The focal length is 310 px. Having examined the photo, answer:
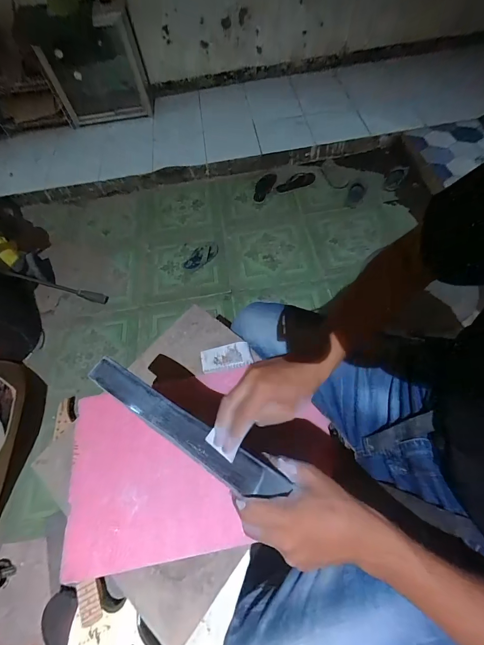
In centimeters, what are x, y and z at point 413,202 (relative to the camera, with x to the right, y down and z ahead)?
(81.9, -57.3, 148.2)

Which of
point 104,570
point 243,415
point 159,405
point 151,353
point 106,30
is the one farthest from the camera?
point 106,30

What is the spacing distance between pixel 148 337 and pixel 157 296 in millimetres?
206

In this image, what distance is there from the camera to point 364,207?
1.516 meters

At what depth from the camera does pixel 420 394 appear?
0.461 metres

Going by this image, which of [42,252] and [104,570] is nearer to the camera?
[104,570]

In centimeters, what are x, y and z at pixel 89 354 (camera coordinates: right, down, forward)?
(-58.8, 12.1, 120.4)

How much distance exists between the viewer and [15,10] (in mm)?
1323

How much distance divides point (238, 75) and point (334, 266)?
134.6 cm

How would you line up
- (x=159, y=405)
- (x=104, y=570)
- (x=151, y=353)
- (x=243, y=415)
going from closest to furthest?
(x=243, y=415) → (x=159, y=405) → (x=104, y=570) → (x=151, y=353)

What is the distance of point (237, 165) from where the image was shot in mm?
1579

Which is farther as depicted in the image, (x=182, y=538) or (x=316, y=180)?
(x=316, y=180)

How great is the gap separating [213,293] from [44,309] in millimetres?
711

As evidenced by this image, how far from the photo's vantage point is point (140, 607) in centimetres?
53.0

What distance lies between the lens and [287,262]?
4.569 ft

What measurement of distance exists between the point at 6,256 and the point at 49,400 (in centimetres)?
62.5

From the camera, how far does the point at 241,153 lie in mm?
2118

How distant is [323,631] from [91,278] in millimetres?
1409

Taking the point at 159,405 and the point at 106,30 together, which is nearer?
the point at 159,405

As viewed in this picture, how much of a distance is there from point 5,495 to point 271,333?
95.3 centimetres

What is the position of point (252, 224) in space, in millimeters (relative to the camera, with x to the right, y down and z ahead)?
(52, -468, 1476)

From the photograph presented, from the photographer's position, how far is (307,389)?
372 mm

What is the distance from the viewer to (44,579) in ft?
2.981
